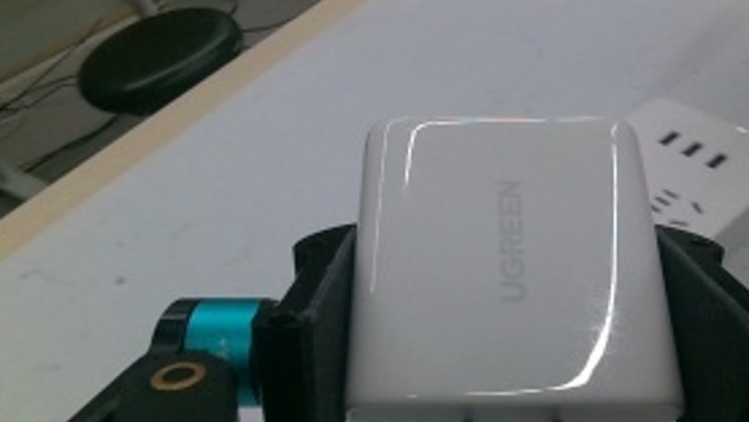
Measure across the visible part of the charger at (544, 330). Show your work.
Real size ≈ 4.9 cm
Endpoints: (352, 330), (669, 330)
Size in the image = 669 − 352 = 317 px
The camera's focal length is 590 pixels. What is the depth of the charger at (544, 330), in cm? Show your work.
Distance = focal length × real size ÷ size in the image = 590 × 4.9 ÷ 317 = 9.1 cm
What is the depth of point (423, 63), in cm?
45.2
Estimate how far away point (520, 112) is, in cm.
39.1
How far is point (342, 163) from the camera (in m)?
0.382
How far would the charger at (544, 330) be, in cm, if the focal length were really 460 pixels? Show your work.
Distance = focal length × real size ÷ size in the image = 460 × 4.9 ÷ 317 = 7.1 cm
